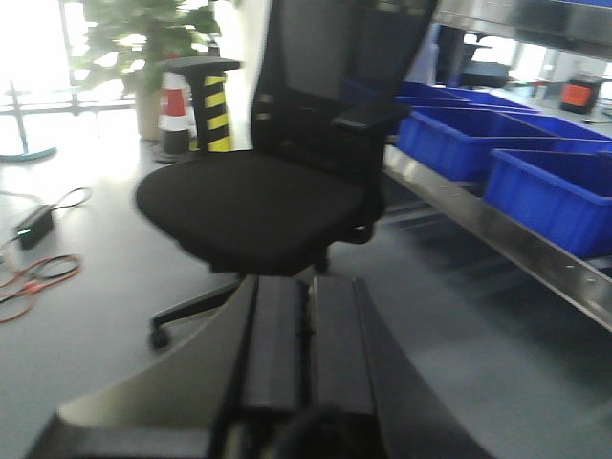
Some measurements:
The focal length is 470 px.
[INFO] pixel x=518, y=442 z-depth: 109.3 centimeters.
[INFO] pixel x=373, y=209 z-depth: 110.1 centimeters.
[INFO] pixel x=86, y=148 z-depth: 243.4 centimeters.
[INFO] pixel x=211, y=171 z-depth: 123.1 centimeters.
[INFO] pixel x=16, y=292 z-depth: 142.8 centimeters.
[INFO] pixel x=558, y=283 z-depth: 114.8 centimeters.
